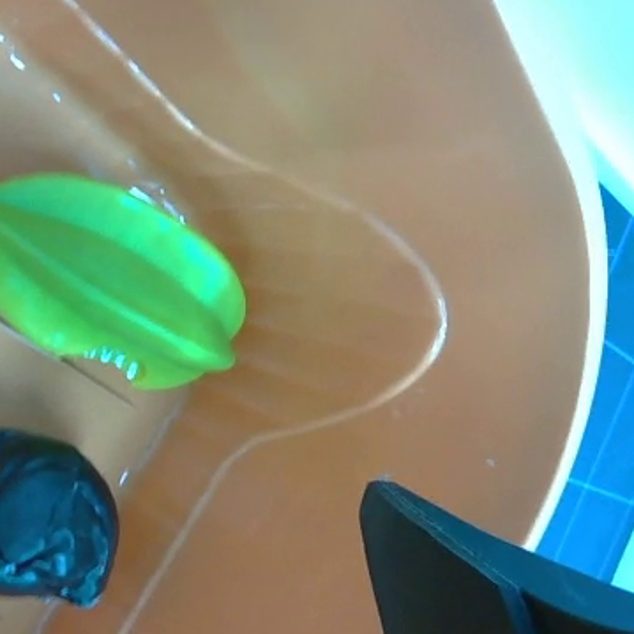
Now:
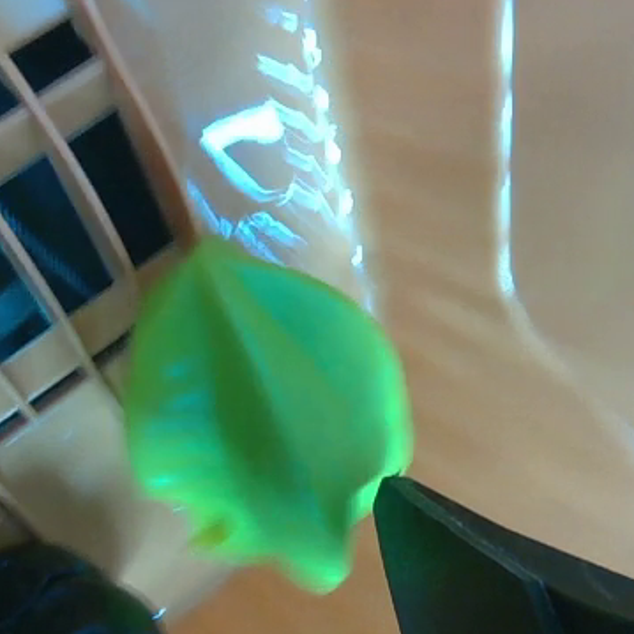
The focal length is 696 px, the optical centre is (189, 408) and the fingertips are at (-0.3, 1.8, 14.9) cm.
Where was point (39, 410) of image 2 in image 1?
out of view
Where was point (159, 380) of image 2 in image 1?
[11, 292]
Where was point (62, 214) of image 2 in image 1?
out of view
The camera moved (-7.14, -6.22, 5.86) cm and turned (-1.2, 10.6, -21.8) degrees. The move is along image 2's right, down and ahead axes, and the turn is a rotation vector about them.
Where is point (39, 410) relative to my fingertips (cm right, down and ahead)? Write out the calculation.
Match in image 1: out of view, so can't triangulate
Depth by eye ~ 15.1 cm
Right of the camera = (x - centre x) * depth / focal length = (39 - 189) * 15.1 / 696 = -3.3 cm
Down from the camera = (y - centre y) * depth / focal length = (410 - 408) * 15.1 / 696 = 0.0 cm
Offset = (right, down, depth) - fingertips = (-3.3, 0.0, 15.1) - (-0.3, 1.8, 14.9) = (-3.0, -1.8, 0.2) cm
If I closed now, would that point be between the fingertips? maybe
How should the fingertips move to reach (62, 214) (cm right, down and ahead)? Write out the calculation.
Match in image 1: out of view, so can't triangulate
Depth by eye ~ 13.2 cm
Right of the camera = (x - centre x) * depth / focal length = (62 - 189) * 13.2 / 696 = -2.4 cm
Down from the camera = (y - centre y) * depth / focal length = (214 - 408) * 13.2 / 696 = -3.7 cm
Offset = (right, down, depth) - fingertips = (-2.4, -3.7, 13.2) - (-0.3, 1.8, 14.9) = (-2.1, -5.5, -1.7) cm
If I closed now, would that point be between the fingertips? no
